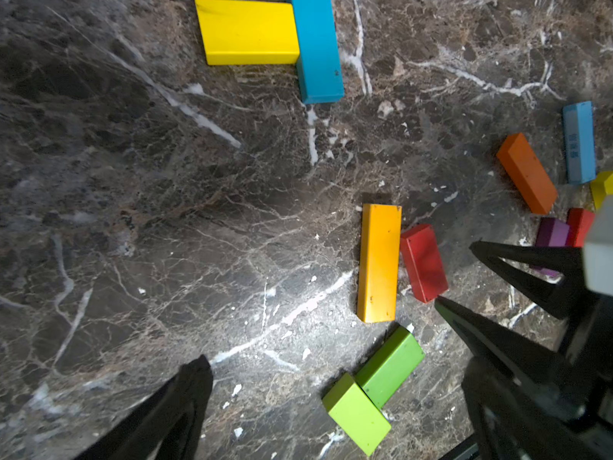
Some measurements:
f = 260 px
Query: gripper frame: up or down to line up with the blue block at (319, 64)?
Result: up
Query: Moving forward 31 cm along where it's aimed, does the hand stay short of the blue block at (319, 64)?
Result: no
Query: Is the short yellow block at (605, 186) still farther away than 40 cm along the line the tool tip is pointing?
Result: no
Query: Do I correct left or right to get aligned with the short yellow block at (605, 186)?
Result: right
